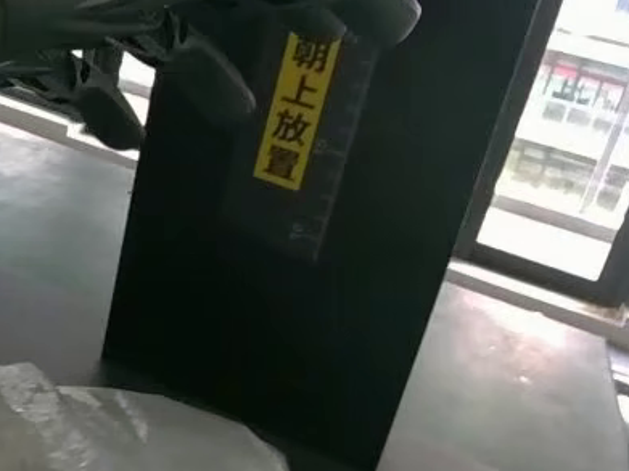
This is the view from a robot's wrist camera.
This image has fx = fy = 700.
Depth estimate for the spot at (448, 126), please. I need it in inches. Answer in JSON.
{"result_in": 10.7}

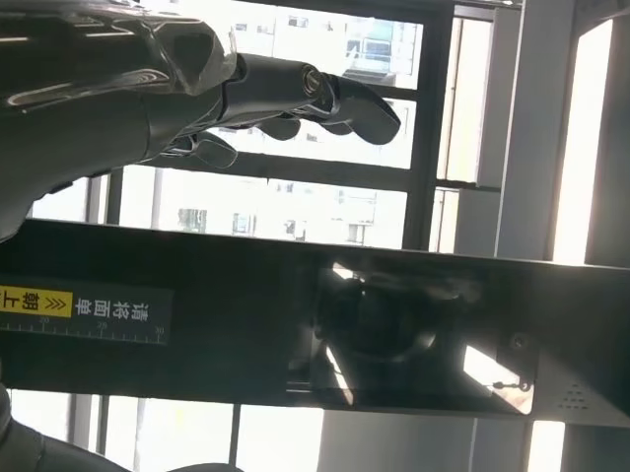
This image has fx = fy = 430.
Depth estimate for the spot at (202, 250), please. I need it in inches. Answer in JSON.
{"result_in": 14.0}

